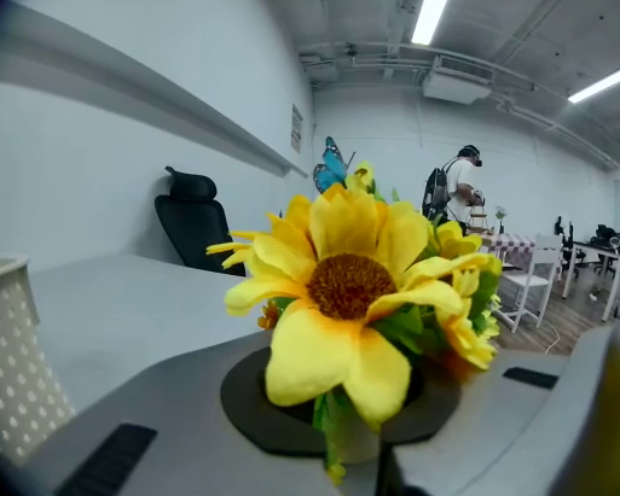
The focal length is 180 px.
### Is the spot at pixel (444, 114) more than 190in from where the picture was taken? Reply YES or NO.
NO

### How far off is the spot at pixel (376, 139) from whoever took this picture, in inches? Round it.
92in

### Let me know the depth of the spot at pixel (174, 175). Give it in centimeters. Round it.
69cm

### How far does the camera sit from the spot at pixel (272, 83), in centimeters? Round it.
126cm

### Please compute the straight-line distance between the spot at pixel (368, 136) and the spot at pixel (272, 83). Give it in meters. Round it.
1.66m

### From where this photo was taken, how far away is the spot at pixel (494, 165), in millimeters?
1908mm

